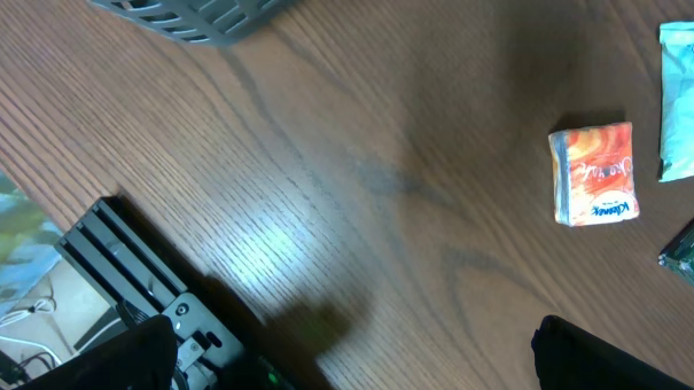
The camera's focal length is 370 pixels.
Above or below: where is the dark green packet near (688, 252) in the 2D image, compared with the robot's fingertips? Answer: In the 2D image, the dark green packet near (688, 252) is above the robot's fingertips.
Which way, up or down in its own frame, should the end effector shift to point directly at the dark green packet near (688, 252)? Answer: Shift down.
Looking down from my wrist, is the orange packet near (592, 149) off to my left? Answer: No.
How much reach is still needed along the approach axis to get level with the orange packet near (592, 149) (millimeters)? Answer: 190 millimeters.
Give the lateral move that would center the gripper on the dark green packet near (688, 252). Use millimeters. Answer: 263 millimeters right, roughly.
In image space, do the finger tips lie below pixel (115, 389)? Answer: No.
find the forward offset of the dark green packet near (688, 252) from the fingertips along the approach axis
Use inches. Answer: Around 6.8 inches forward.
